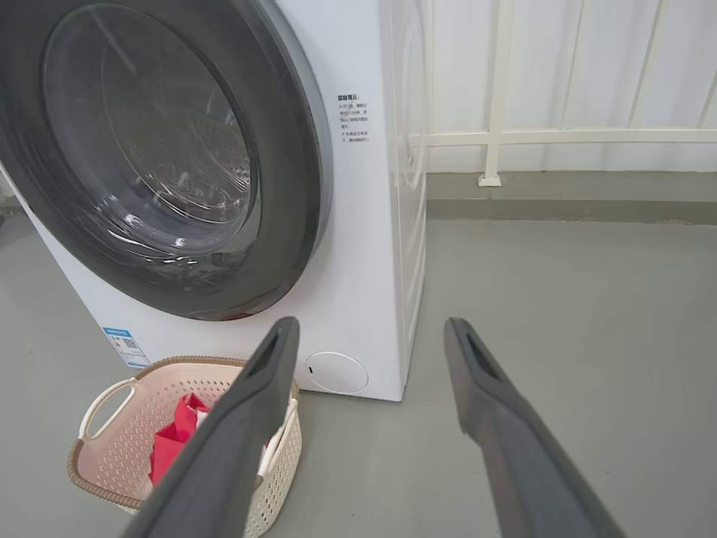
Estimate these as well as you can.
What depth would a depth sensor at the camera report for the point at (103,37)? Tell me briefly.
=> The point at (103,37) sits about 37.7 centimeters away.
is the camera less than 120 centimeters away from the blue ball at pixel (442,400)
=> I'd need a view that shows the blue ball, and this one doesn't.
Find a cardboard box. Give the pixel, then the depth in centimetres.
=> I don't see any cardboard box in this image.
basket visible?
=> yes
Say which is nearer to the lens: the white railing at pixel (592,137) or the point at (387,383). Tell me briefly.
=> Closer: the point at (387,383)
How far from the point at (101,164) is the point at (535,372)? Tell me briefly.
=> Estimated: 71.7 centimeters.
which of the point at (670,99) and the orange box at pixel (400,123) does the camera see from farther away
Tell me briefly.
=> This photo doesn't show any orange box.
